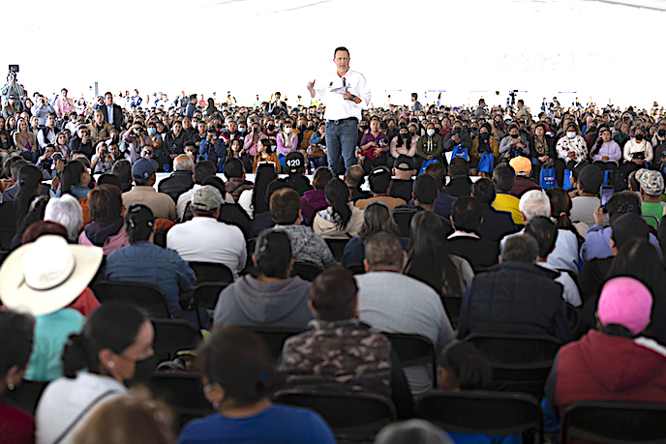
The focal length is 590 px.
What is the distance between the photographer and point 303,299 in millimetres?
2671

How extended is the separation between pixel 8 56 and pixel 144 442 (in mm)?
28995

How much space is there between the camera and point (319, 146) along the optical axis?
1111cm

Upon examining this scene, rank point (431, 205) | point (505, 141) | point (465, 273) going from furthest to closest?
point (505, 141) > point (431, 205) > point (465, 273)

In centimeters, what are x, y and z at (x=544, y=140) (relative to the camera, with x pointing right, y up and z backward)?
(371, 143, -1042)

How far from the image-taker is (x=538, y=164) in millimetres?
10141

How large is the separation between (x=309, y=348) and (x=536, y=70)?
109 feet

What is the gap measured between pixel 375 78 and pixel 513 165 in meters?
25.3

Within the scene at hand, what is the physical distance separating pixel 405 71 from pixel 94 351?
103 feet

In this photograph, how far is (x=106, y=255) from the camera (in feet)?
12.4

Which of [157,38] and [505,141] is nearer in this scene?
[505,141]

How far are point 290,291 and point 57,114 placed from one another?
17244mm

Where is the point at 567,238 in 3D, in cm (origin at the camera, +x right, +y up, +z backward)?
(161, -11, -407)

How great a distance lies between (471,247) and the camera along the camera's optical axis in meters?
3.89

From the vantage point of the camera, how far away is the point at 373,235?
9.83 ft

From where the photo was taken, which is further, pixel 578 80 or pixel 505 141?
pixel 578 80

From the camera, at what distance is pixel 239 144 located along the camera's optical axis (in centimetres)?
1048

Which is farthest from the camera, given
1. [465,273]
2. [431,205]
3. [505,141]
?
[505,141]

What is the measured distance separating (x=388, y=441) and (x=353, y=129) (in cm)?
718

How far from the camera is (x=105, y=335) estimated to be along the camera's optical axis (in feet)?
5.97

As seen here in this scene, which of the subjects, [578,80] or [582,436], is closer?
[582,436]

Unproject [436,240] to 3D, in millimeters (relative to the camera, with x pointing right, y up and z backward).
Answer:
(567, -101, -3267)

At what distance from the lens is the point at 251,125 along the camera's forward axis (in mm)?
12375
